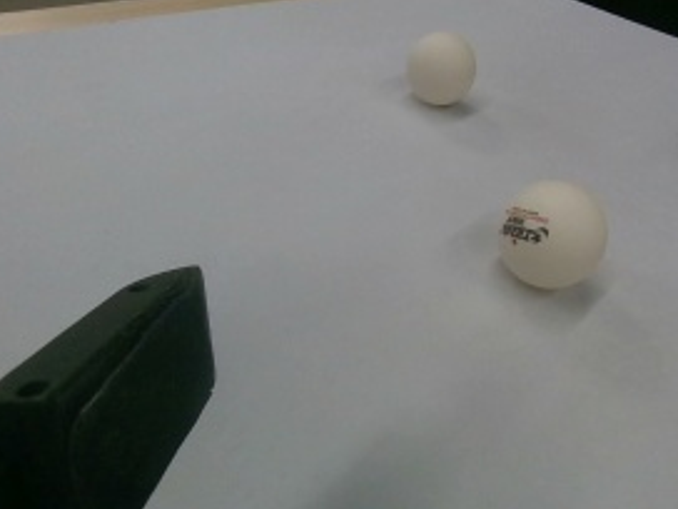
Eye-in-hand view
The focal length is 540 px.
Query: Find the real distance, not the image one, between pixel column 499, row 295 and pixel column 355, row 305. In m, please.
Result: About 0.05 meters apart.
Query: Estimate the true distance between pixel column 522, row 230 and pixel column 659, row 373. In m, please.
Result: Roughly 0.07 meters.
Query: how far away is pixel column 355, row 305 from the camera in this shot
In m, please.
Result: 0.19 meters from the camera.
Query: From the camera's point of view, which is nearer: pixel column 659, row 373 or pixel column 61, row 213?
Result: Pixel column 659, row 373.
